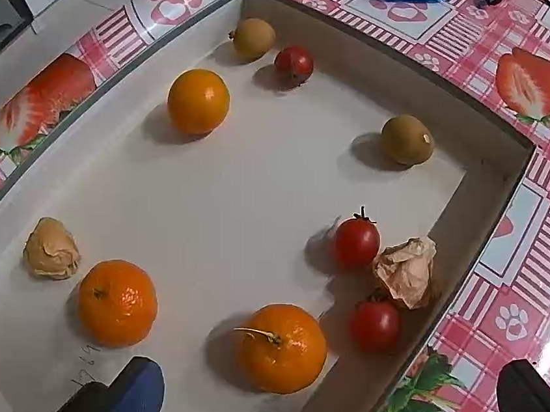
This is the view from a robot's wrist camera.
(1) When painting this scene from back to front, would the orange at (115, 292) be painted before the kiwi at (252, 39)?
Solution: no
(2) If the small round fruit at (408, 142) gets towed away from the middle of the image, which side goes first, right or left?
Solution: right
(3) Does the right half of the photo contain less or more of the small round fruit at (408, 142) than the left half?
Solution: more
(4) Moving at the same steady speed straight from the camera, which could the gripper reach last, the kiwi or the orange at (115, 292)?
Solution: the kiwi
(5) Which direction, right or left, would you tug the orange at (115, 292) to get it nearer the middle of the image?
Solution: right
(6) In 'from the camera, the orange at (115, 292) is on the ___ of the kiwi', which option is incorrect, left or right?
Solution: right
